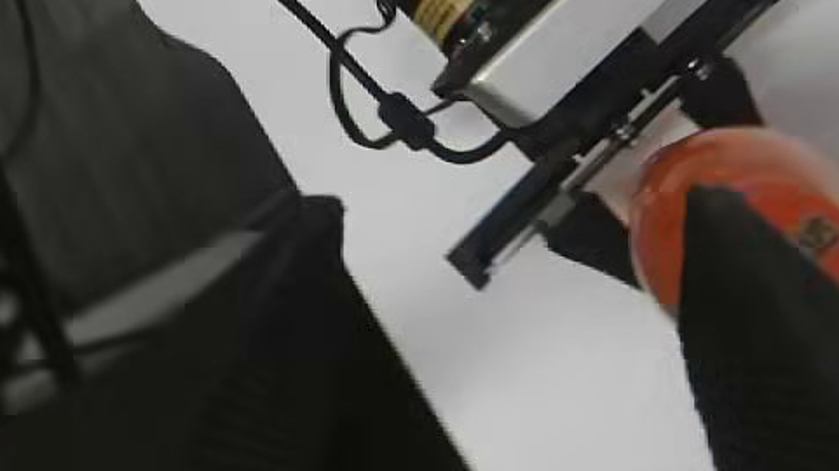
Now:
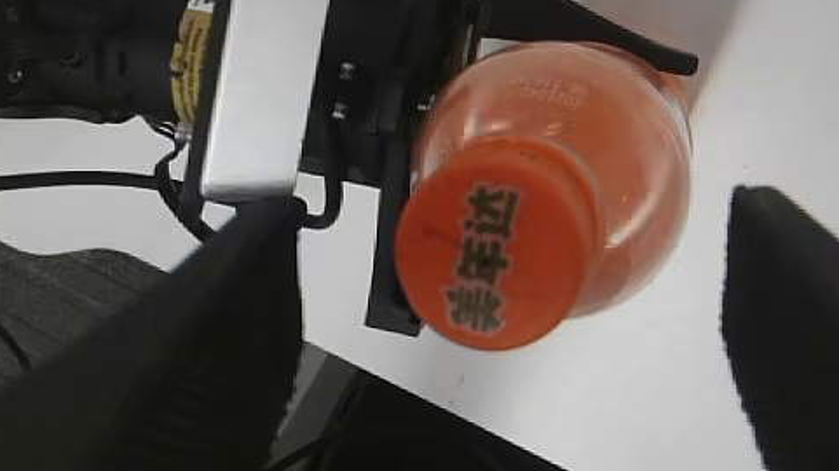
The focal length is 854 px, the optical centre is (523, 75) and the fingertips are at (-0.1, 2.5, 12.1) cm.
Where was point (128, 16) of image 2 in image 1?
out of view
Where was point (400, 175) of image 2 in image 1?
[553, 164]
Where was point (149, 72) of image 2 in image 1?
out of view
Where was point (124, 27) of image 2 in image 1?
out of view
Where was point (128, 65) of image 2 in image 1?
out of view
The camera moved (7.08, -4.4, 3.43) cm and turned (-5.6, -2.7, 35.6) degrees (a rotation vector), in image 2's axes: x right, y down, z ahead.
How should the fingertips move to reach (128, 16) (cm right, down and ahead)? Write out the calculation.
In image 1: out of view, so can't triangulate
Depth ≈ 27.3 cm
Right of the camera = (x - centre x) * depth / focal length = (128 - 523) * 27.3 / 854 = -12.6 cm
Down from the camera = (y - centre y) * depth / focal length = (16 - 75) * 27.3 / 854 = -1.9 cm
From the fingertips = (right, down, depth) - fingertips = (-12.6, -1.9, 27.3) - (-0.1, 2.5, 12.1) = (-12.5, -4.4, 15.2) cm
Between the fingers? no
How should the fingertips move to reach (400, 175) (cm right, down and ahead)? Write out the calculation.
In image 1: (553, 164)
Lens distortion: small
Corrected for the turn = (553, 164) rotated by (5.6, 2.7, -35.6) degrees = (612, 39)
Parallax in x = 612 - 400 = 212 px
Pixels from centre = 612 - 523 = 89 px
Depth = (focal length * move right - pixels from centre * move ahead) / parallax = (854 * 7.08 - 89 * 3.43) / 212 = (6046.32 - 305.27) / 212 = 5741.05 / 212 = 27.1 cm
Right of the camera = (x - centre x) * depth / focal length = (400 - 523) * 27.1 / 854 = -3.9 cm
Down from the camera = (y - centre y) * depth / focal length = (175 - 75) * 27.1 / 854 = 3.2 cm
From the fingertips = (right, down, depth) - fingertips = (-3.9, 3.2, 27.1) - (-0.1, 2.5, 12.1) = (-3.8, 0.7, 15.0) cm
Between the fingers? no
